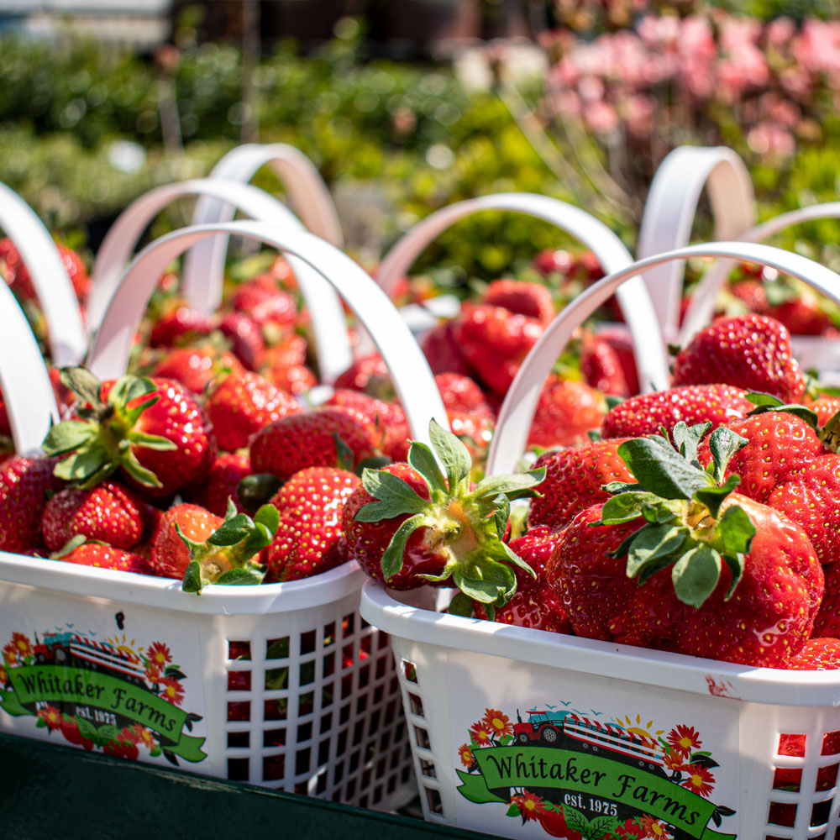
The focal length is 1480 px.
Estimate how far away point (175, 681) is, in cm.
42.8
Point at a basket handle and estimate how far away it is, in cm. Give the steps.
Location: (312, 256)
Edges: (123, 276), (416, 342)
Size in the image = √((416 - 123)² + (342 - 276)²) = 300 px
Physical size ≈ 9.4 cm
Depth = focal length × physical size / size in the image = 1480 × 9.4 / 300 = 46.4 cm
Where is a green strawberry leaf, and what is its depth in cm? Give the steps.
Location: (662, 469)
Edges: (619, 446), (701, 489)
Size in the image = √((701 - 619)² + (489 - 446)²) = 93 px
Physical size ≈ 2.3 cm
Depth = focal length × physical size / size in the image = 1480 × 2.3 / 93 = 36.6 cm
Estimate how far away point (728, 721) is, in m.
0.37
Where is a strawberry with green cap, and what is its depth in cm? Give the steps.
Location: (438, 522)
Edges: (347, 501), (532, 572)
Size in the image = √((532 - 347)² + (572 - 501)²) = 198 px
Physical size ≈ 5.4 cm
Depth = focal length × physical size / size in the image = 1480 × 5.4 / 198 = 40.4 cm
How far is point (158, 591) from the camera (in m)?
0.42
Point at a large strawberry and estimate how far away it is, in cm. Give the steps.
Location: (690, 560)
Edges: (576, 517), (816, 611)
Size in the image = √((816 - 576)² + (611 - 517)²) = 258 px
Physical size ≈ 6.3 cm
Depth = focal length × physical size / size in the image = 1480 × 6.3 / 258 = 36.1 cm
